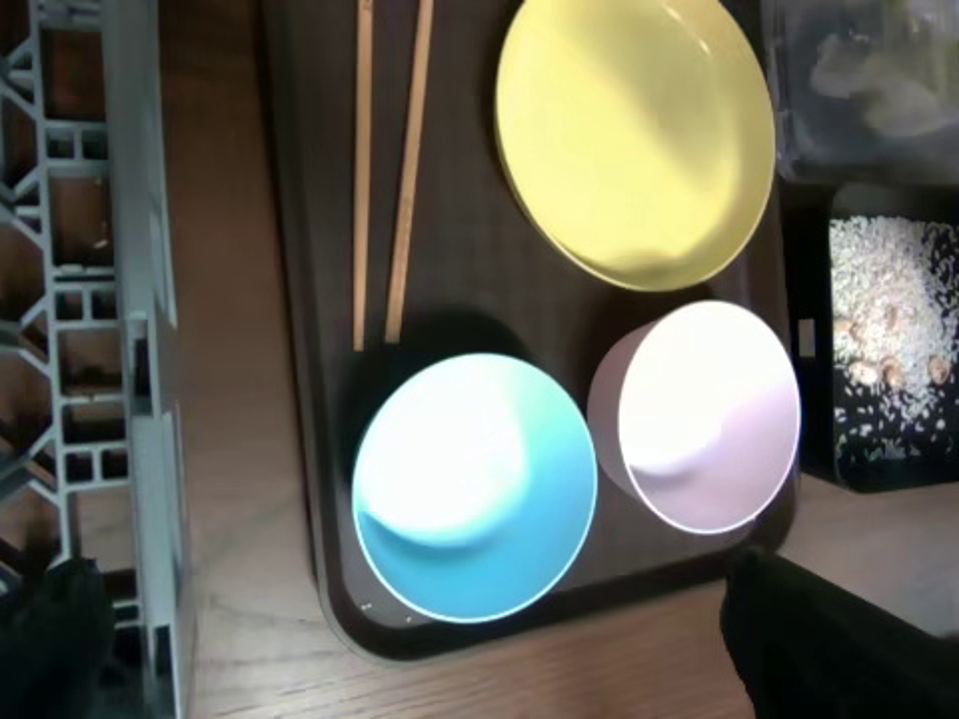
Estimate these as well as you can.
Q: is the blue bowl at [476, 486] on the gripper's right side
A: Yes
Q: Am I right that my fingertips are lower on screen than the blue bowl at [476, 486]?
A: Yes
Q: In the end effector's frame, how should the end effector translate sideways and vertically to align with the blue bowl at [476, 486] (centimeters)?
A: Right by 3.7 cm, then down by 13.2 cm
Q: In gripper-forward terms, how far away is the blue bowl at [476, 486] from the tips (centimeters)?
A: 20.1 cm
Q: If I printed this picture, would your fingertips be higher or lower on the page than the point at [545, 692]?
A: Higher
